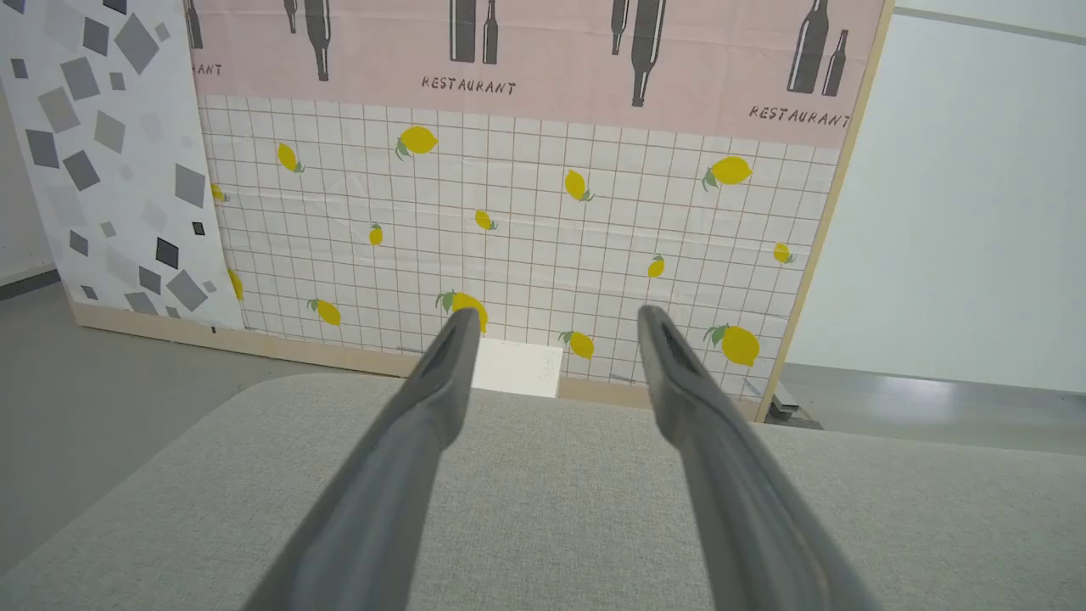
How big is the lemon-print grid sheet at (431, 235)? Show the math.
Actual span ≈ 123.9 cm
Edge pixels: (218, 213), (802, 275)
Span in the image = √((802 - 218)² + (275 - 213)²) = 587 px
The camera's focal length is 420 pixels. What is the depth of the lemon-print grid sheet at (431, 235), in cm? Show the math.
Distance = focal length × actual span / span in the image = 420 × 123.9 / 587 = 88.7 cm
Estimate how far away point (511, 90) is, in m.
0.75
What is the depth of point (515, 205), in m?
0.83
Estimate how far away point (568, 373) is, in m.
0.96
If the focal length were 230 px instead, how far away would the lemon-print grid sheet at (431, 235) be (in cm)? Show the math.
Distance = focal length × actual span / span in the image = 230 × 123.9 / 587 = 48.5 cm
